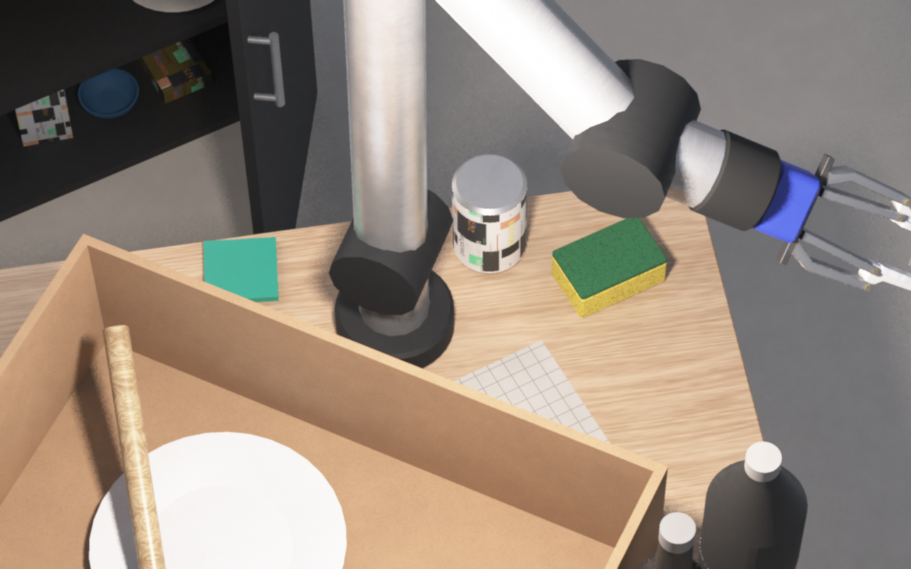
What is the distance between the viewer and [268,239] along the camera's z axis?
9.576 feet

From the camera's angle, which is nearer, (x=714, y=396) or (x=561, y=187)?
(x=714, y=396)

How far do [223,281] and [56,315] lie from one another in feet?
0.759

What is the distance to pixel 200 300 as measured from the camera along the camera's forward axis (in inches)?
106.51

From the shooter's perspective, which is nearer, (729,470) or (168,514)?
(729,470)

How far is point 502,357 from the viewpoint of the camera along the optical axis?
284.7 centimetres

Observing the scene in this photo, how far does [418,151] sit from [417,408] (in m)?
0.251

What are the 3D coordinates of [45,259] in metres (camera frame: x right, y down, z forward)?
(-0.550, -0.034, 3.868)

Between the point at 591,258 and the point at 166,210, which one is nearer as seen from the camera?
the point at 591,258

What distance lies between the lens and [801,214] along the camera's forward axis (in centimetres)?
240.8

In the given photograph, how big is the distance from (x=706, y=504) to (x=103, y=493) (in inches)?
24.35

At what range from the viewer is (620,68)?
7.783ft

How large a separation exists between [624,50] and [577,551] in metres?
1.462

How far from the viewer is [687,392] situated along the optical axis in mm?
2822

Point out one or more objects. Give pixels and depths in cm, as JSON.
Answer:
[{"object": "can", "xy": [489, 213], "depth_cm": 281.3}, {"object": "sponge", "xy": [608, 266], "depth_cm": 285.8}]

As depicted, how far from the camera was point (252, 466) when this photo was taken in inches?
108.81

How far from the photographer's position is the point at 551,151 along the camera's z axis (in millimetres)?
3960

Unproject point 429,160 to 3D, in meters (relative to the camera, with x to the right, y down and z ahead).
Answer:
(-0.036, -0.170, 3.954)
